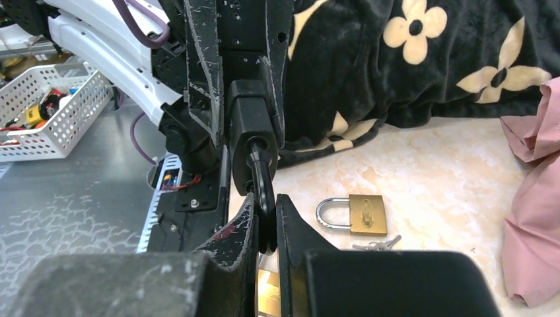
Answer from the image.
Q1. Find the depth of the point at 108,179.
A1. 54.0 cm

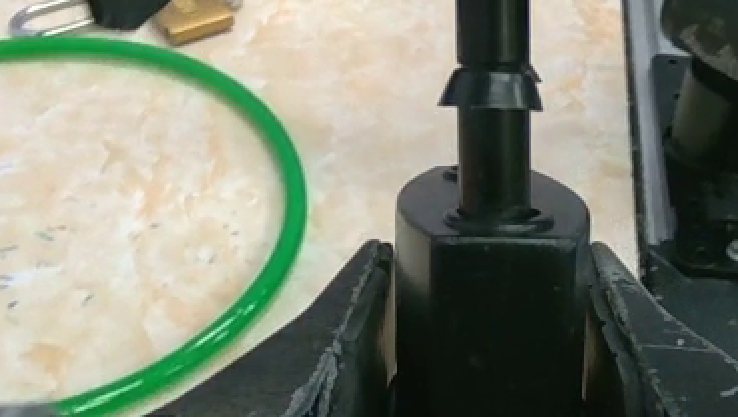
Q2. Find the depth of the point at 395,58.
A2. 58.8 cm

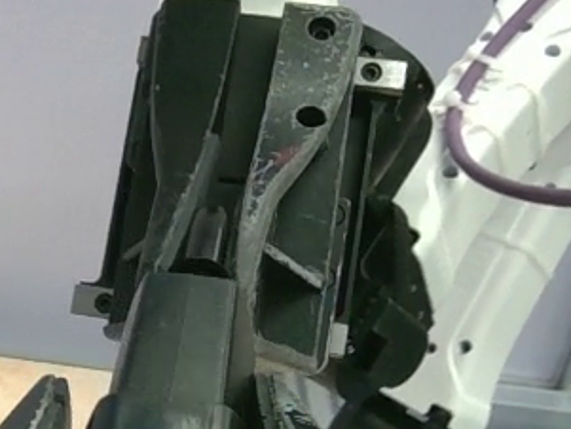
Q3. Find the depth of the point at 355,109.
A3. 25.2 cm

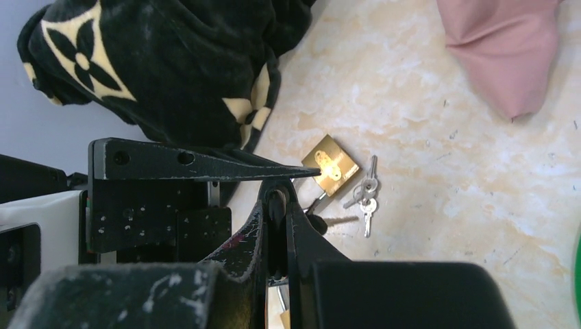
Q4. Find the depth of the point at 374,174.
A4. 33.6 cm

